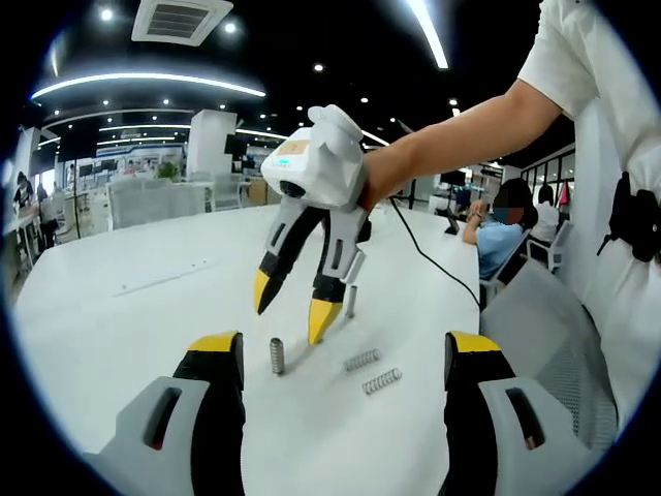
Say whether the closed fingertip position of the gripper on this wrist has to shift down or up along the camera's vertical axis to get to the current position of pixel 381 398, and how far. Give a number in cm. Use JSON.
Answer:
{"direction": "down", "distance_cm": 12.8}

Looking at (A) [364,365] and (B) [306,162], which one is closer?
(B) [306,162]

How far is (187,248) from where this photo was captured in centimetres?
54.1

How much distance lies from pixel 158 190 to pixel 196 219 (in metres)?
0.27

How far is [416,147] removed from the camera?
0.721 feet

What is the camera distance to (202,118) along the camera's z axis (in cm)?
404.8

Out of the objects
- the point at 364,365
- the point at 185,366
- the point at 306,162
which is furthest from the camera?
the point at 364,365

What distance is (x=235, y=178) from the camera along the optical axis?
9.480 ft

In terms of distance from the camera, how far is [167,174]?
2337 mm

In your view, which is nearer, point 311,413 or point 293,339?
point 311,413

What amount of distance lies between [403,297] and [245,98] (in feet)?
18.30

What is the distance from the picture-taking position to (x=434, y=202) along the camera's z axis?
4.55 meters

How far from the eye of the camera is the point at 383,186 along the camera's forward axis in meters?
0.21

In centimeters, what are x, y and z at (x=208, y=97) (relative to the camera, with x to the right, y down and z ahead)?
(-308.1, -336.7, 360.1)

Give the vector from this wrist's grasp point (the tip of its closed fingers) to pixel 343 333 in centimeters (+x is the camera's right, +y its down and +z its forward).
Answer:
(0.3, 8.6, 20.7)

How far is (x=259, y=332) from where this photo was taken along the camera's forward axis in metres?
0.30

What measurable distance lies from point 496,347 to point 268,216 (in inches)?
41.36

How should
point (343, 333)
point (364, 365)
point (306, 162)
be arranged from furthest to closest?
1. point (343, 333)
2. point (364, 365)
3. point (306, 162)

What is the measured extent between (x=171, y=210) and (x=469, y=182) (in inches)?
246.58

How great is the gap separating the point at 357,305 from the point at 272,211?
0.90m

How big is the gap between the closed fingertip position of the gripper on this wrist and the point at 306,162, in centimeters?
11.9

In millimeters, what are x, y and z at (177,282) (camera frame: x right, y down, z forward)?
(-350, 89, 370)

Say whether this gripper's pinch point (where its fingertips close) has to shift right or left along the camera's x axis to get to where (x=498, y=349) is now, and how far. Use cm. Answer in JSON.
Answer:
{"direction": "right", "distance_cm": 7.1}

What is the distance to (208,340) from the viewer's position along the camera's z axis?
0.276 ft

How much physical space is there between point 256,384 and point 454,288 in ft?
1.63

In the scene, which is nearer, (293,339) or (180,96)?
(293,339)

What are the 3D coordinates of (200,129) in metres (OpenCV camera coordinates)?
(-3.443, -2.771, 4.102)
